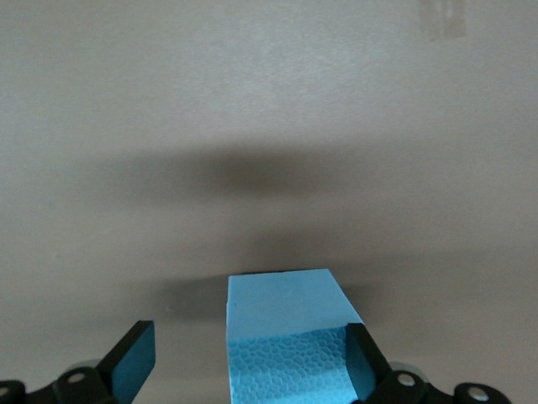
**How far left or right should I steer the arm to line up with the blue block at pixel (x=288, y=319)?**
right: 0.7 in

